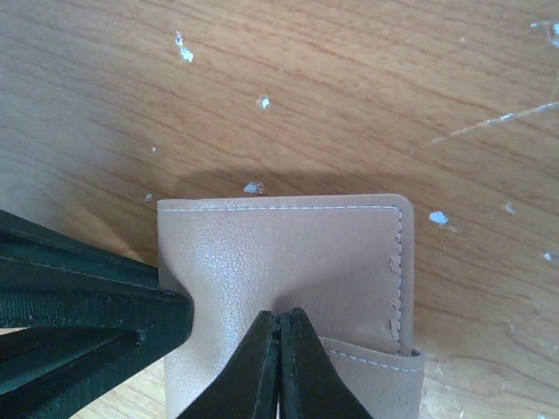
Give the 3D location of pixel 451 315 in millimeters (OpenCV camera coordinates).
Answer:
(51, 32, 101)

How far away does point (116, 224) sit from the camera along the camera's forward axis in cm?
12.5

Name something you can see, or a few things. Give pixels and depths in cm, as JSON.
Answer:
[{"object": "wooden counter", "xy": [349, 87], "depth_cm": 10.2}]

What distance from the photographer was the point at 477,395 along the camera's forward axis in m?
0.102

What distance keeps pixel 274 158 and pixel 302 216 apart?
0.025 meters

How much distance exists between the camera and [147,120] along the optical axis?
118mm

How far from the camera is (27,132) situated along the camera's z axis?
13.1 centimetres

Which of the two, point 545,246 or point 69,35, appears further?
point 69,35

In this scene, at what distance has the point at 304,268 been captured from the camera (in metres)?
0.095

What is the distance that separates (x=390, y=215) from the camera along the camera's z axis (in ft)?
0.289

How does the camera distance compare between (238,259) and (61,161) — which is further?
(61,161)

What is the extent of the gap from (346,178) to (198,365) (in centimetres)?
7.6

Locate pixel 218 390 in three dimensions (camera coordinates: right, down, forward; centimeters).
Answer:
(-1.0, 2.9, 5.4)

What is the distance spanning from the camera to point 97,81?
122 mm

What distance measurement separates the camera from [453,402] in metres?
0.104

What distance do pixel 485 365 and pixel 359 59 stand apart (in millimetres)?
98

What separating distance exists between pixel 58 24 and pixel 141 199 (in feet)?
0.232
